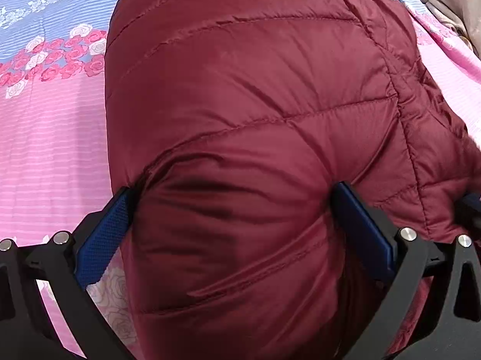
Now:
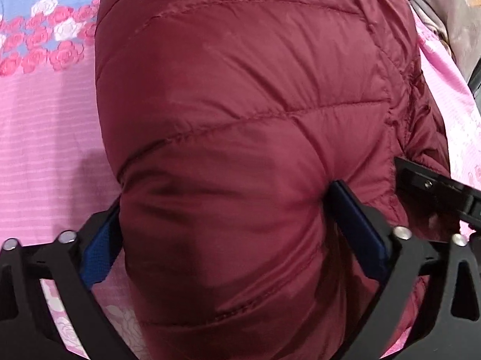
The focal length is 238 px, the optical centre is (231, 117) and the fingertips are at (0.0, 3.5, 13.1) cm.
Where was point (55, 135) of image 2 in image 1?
[84, 126]
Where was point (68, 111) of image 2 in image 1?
[97, 106]
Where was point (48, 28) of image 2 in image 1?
[84, 46]
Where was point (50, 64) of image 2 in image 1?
[84, 71]
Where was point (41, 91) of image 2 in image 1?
[76, 91]
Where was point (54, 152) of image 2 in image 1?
[81, 140]
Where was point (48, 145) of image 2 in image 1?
[77, 134]
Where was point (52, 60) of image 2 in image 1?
[86, 68]
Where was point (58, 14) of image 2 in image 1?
[93, 36]
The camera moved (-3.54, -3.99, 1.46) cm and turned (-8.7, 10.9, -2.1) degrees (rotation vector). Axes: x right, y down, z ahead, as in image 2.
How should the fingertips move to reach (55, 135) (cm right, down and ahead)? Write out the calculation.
In image 1: (84, 126)
Lens distortion: too large to triangulate
Estimated depth ≈ 13.6 cm
Right of the camera ≈ -12.7 cm
Down from the camera ≈ 1.3 cm
From the fingertips = (right, down, depth) - fingertips = (-12.7, 1.3, 13.6) - (0.0, 3.5, 13.1) = (-12.7, -2.2, 0.5) cm
If I closed now, would that point be between the fingertips? no
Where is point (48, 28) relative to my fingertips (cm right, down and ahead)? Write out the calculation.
In image 1: (84, 46)
Lens distortion: too large to triangulate
Estimated depth ≈ 18.6 cm
Right of the camera ≈ -19.9 cm
Down from the camera ≈ -9.7 cm
From the fingertips = (right, down, depth) - fingertips = (-19.9, -9.7, 18.6) - (0.0, 3.5, 13.1) = (-19.9, -13.2, 5.5) cm
If I closed now, would that point be between the fingertips? no
